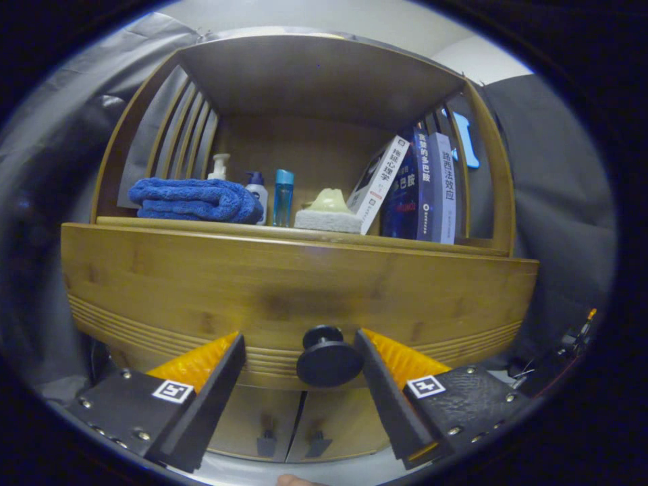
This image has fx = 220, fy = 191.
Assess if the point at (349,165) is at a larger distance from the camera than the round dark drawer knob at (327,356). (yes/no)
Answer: Yes.
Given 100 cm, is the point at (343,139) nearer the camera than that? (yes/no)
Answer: Yes.
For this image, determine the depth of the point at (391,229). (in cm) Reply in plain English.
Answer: 48.2 cm from the camera.
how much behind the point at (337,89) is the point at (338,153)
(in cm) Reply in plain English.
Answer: 16.7 cm farther.
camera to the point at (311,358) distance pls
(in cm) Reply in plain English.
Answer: About 11.7 cm.
